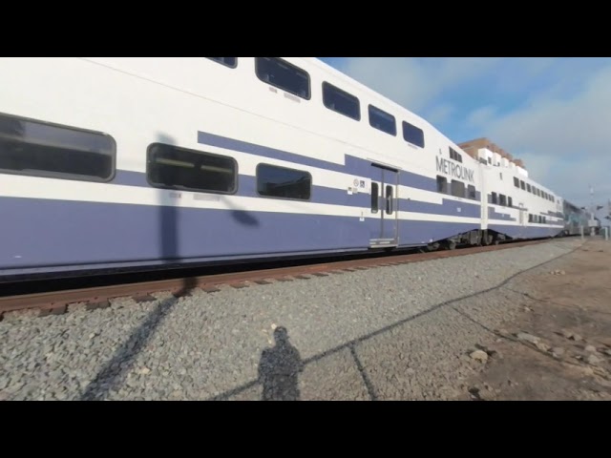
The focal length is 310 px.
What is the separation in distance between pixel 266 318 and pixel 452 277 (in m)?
4.98

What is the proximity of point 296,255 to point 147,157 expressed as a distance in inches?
122

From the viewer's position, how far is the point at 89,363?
2656 mm

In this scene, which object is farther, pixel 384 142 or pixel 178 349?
pixel 384 142

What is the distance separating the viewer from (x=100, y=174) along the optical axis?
12.4ft

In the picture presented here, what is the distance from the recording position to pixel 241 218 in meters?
5.11

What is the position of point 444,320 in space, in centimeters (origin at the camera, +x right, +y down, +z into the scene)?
(194, 128, 439)

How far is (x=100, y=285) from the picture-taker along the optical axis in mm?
4953

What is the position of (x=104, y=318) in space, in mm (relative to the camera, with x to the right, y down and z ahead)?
(-2170, 964, 3393)

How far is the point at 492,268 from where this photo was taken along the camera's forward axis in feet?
29.5

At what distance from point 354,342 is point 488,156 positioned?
28.8m

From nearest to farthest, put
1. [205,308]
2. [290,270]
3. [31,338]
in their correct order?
[31,338] → [205,308] → [290,270]

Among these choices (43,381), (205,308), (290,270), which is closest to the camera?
(43,381)

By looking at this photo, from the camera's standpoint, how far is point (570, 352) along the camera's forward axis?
374 cm

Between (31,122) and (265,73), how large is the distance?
3503 millimetres

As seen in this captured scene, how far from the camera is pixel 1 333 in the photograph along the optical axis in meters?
2.95

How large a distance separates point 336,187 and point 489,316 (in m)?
3.63

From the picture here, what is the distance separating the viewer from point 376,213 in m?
7.76

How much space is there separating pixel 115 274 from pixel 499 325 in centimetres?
625

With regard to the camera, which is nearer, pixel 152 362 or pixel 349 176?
pixel 152 362

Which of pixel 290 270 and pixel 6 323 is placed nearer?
pixel 6 323

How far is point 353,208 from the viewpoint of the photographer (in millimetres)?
7133

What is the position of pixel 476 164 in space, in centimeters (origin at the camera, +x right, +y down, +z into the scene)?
(725, -273, 1329)
